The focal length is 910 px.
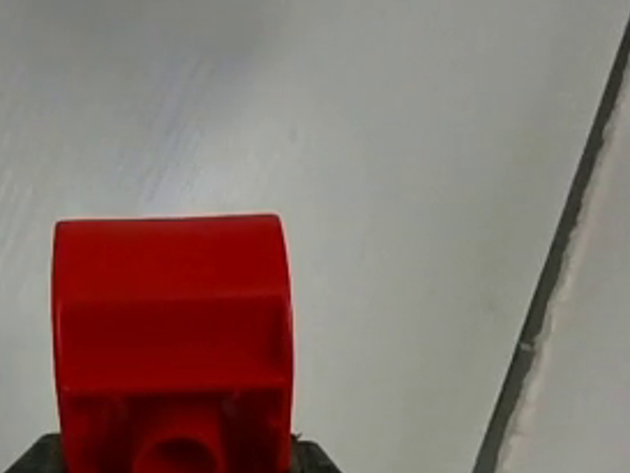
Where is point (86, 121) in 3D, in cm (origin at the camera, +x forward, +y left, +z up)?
(26.7, 6.7, 3.4)

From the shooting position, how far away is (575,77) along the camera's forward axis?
38.7 centimetres

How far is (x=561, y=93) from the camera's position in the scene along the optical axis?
382 mm

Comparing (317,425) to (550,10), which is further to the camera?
(550,10)

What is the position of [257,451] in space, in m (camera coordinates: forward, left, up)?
(0.127, 0.008, -0.031)

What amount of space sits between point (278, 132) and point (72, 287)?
7.56 inches

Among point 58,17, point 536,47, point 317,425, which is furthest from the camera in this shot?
point 536,47

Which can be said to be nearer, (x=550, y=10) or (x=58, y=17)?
(x=58, y=17)

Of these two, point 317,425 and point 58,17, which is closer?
point 58,17

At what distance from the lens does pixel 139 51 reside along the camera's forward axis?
0.278 m

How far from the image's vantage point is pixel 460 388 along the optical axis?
0.346m

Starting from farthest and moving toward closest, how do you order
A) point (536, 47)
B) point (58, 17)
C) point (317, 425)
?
point (536, 47)
point (317, 425)
point (58, 17)

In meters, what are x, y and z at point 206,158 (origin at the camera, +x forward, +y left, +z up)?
(0.289, 0.035, 0.024)

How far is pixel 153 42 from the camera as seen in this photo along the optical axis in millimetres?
281

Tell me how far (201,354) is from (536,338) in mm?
270

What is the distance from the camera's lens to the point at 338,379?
31.3cm

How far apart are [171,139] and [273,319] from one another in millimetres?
171

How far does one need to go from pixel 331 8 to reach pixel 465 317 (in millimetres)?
122

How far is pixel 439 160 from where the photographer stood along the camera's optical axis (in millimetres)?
344

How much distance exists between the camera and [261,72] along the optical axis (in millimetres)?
302

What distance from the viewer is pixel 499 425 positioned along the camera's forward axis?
35.5 centimetres

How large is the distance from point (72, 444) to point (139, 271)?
2.6 centimetres

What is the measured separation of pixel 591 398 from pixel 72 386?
30.5cm
